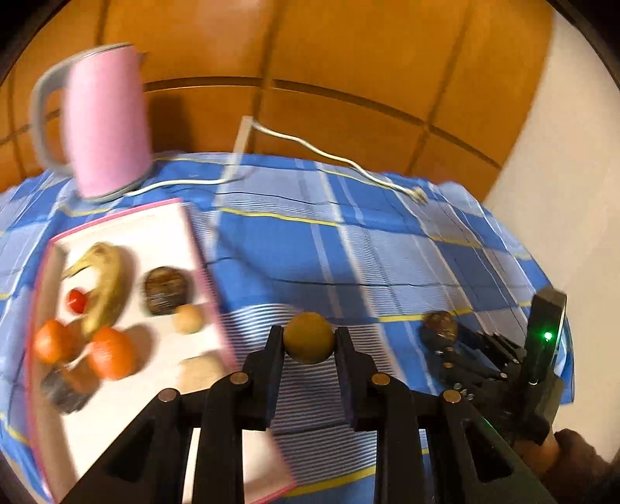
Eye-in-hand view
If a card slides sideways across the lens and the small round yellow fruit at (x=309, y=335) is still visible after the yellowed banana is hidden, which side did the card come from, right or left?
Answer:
left
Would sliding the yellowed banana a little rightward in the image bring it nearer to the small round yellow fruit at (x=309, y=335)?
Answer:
yes
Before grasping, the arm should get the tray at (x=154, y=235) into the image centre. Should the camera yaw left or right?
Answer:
left
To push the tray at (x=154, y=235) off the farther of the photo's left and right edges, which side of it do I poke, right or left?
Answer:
left
